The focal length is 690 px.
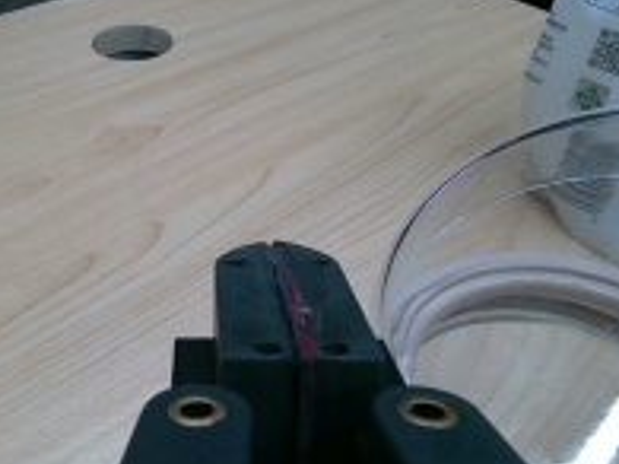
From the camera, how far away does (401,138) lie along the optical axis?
362mm

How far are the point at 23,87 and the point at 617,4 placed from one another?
0.281 meters

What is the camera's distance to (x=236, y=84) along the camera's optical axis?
1.270 ft

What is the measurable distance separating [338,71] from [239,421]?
36.1 cm

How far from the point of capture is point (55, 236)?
10.85 inches

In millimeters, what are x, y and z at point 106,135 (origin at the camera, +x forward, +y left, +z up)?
(336, 102, 48)

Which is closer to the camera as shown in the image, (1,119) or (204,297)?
(204,297)

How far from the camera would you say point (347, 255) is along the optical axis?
0.289 m

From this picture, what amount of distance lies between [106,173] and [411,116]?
16.4 cm

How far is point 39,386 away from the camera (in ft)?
0.719

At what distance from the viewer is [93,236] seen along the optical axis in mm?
278

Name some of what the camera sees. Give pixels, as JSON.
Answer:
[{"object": "lid", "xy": [436, 249]}]

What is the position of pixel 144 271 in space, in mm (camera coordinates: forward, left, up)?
(267, 66, -16)

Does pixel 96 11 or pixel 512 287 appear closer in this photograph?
pixel 512 287

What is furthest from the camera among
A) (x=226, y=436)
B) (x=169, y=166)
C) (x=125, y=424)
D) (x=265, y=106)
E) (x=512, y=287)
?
(x=265, y=106)

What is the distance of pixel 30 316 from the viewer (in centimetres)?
24.1

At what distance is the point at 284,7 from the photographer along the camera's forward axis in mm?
471

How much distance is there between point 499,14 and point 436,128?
0.541 feet
